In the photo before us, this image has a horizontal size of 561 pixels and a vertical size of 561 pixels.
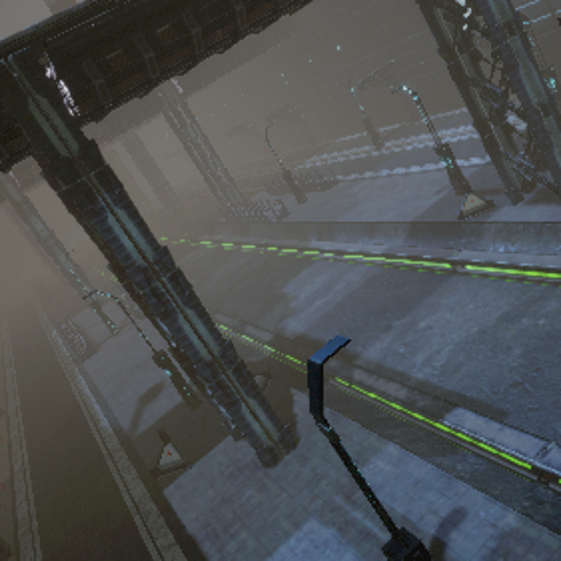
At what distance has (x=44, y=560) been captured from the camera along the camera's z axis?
67.8 ft

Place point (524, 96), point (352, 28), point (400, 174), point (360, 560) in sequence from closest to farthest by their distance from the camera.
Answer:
point (360, 560) → point (524, 96) → point (400, 174) → point (352, 28)

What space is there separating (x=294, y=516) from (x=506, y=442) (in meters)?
5.31

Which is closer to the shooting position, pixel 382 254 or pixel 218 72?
pixel 382 254

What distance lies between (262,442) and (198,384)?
3.07m

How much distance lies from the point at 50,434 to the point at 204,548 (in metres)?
16.5

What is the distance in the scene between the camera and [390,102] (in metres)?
50.3

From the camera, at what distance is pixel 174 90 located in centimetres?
5083

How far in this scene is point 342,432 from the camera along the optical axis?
1742 cm

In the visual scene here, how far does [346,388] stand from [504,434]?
744cm

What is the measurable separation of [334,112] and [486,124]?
121ft

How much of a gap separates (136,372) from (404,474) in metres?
19.7

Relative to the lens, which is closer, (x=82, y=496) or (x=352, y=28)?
(x=82, y=496)

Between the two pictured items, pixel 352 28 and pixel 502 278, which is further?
pixel 352 28

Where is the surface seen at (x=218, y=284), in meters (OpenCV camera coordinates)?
(-3.77, 0.18, 42.15)

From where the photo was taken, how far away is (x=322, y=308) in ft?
94.7

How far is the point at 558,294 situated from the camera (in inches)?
756

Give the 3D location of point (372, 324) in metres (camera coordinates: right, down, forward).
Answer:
(3.69, 1.67, 24.65)

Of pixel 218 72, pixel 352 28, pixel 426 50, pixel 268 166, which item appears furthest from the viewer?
pixel 268 166

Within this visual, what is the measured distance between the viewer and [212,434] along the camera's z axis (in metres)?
21.6

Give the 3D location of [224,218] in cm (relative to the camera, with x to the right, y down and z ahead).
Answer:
(-448, -540, 5543)

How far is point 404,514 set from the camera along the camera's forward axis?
13.5 metres

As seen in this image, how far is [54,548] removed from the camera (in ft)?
68.8
